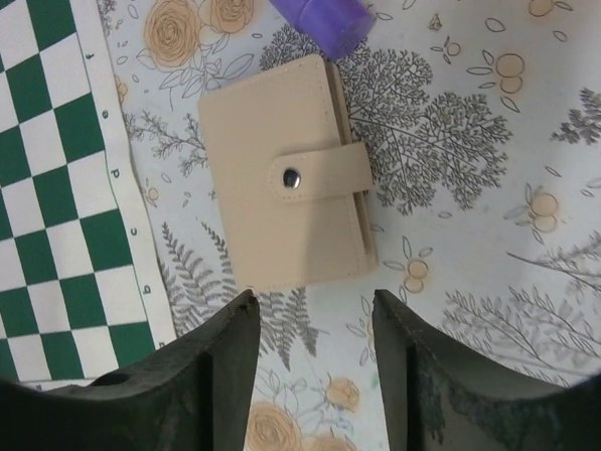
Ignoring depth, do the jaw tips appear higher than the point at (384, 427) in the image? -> yes
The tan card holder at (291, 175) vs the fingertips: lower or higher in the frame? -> higher
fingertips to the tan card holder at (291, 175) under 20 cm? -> yes
